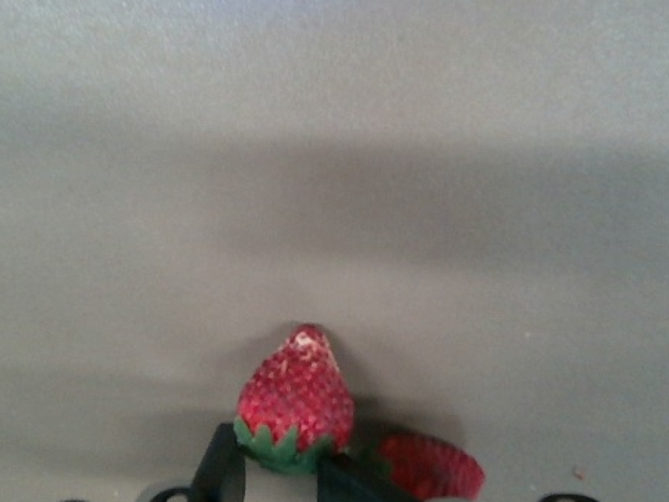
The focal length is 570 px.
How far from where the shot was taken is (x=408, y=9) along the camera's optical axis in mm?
137

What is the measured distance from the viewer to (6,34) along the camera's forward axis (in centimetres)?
13.8

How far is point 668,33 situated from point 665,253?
0.056m

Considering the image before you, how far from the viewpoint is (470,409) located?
167mm

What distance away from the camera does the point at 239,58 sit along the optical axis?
140mm

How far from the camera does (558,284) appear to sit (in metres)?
0.156

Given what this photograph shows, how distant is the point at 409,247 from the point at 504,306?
0.032 metres

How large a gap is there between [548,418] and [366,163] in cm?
9.3

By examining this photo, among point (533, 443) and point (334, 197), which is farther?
point (533, 443)

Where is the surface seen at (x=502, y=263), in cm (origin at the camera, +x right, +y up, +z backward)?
(4.5, -0.3, -15.5)

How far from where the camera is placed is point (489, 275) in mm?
156

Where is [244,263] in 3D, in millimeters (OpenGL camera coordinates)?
(-24, -3, -155)

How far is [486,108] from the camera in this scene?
5.64 inches

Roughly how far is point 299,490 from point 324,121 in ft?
0.365

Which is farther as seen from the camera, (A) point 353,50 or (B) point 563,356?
(B) point 563,356

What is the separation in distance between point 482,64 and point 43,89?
0.359ft

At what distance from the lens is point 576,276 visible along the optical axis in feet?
0.511

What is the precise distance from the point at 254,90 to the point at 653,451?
15.6 cm

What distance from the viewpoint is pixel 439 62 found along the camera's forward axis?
140 millimetres

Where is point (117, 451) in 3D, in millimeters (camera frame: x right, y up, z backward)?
(-66, -61, -171)

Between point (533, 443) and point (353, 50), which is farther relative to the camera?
point (533, 443)
